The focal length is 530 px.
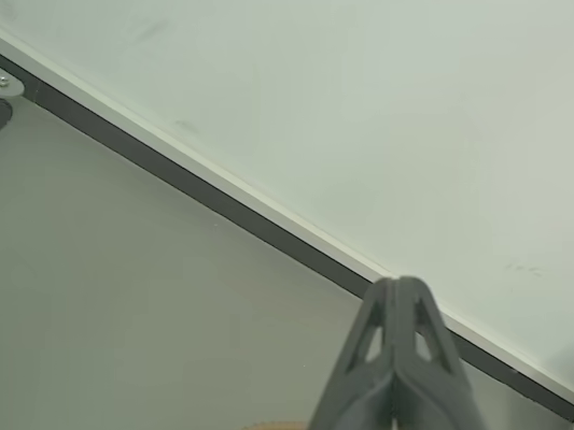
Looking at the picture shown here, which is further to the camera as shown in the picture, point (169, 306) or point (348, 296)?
point (348, 296)

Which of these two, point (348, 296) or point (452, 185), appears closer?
point (452, 185)

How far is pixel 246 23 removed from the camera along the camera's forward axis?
0.639 m

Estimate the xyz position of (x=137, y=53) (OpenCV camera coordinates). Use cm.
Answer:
(-17.5, -19.3, 69.9)

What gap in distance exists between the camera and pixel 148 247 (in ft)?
2.283

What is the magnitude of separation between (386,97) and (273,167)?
181mm

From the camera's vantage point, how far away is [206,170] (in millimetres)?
747

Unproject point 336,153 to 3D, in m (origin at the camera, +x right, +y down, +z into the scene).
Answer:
(0.065, -0.079, 0.690)

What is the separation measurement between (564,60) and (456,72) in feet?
0.394

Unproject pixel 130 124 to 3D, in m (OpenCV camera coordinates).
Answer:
(-0.196, -0.114, 0.741)

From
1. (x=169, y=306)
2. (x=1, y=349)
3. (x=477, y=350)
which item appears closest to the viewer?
(x=1, y=349)

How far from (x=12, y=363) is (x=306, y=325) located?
342 mm

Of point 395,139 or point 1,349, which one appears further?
point 395,139

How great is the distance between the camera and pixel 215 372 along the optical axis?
61.7cm

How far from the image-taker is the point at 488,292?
0.734 m

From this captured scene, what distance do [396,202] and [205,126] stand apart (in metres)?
0.267

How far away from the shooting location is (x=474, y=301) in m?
0.749

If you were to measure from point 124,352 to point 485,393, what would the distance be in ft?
1.719

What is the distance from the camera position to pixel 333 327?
73.9 cm

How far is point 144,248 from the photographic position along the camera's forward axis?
695mm

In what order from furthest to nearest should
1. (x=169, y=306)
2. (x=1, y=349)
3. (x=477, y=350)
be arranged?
(x=477, y=350) > (x=169, y=306) > (x=1, y=349)

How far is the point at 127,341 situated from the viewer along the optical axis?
60.0cm

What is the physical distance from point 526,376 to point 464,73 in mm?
501
